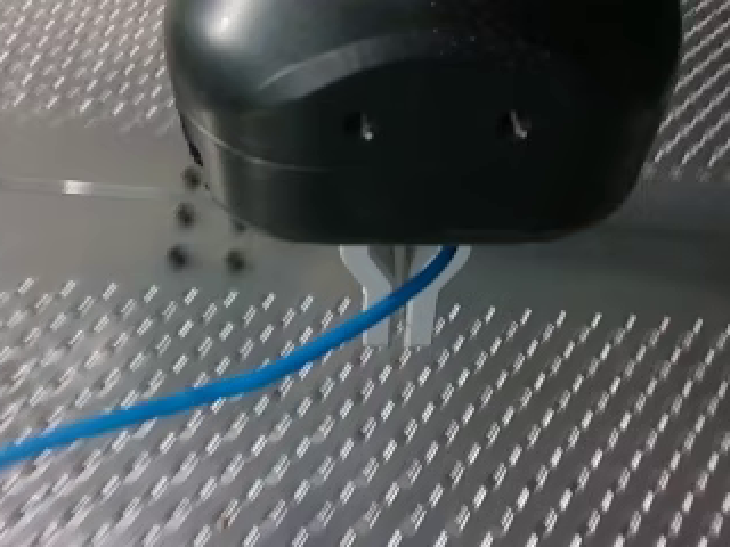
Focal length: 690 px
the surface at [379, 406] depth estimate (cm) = 33.0
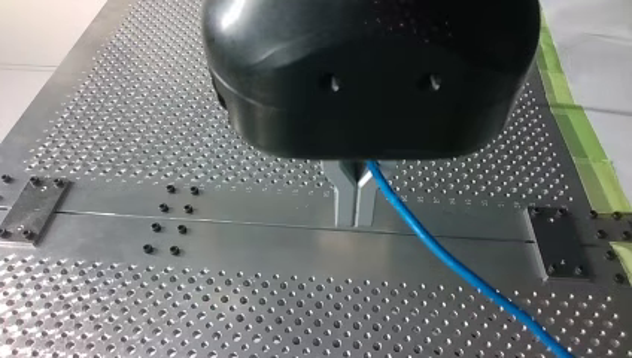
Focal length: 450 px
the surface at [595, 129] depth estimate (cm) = 66.7
